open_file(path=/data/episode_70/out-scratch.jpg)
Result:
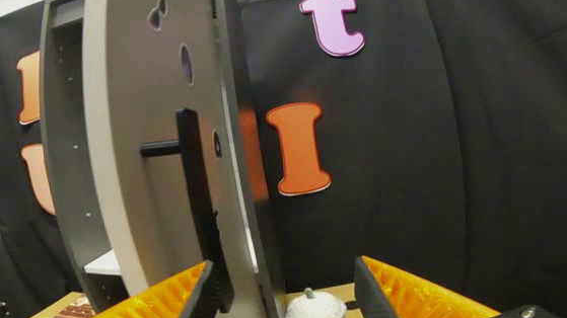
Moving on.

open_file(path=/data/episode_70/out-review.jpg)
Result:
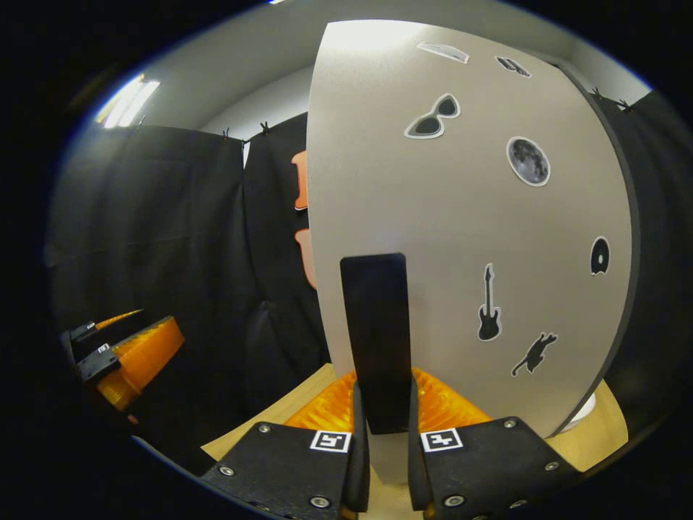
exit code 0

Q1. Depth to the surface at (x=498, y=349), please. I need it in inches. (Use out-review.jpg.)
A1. approximately 5.3 inches

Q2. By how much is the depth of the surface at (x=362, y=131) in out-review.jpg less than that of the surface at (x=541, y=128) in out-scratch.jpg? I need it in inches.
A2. 21.5 inches

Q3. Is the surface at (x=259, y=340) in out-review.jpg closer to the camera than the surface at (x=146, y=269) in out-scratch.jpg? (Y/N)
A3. N

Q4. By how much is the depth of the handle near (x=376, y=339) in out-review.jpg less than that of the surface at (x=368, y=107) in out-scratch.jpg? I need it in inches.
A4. 32.8 inches

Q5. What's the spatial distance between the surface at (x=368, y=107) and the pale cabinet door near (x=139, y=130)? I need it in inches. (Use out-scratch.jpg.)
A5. approximately 33.5 inches

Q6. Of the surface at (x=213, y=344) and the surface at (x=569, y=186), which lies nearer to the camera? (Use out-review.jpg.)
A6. the surface at (x=569, y=186)

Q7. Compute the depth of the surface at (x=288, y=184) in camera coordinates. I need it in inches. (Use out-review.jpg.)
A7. approximately 33.7 inches

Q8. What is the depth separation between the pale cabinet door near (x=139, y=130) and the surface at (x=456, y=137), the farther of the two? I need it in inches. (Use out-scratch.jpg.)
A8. approximately 29.7 inches

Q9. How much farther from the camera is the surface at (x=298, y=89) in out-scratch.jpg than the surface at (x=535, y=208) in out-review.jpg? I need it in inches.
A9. 32.8 inches

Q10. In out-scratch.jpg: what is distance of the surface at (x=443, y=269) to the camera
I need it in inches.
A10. approximately 37.9 inches

